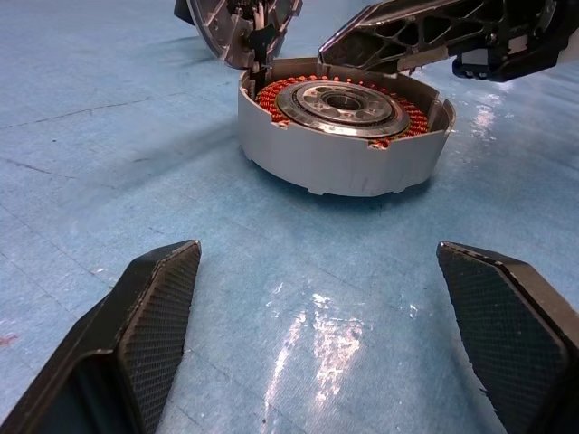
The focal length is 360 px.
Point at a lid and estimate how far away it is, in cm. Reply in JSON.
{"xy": [242, 31], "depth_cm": 14.9}
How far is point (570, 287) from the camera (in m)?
0.13
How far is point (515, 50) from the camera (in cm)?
14.8
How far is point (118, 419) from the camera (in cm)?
6.2
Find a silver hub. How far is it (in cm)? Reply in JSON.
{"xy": [328, 99], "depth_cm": 15.9}
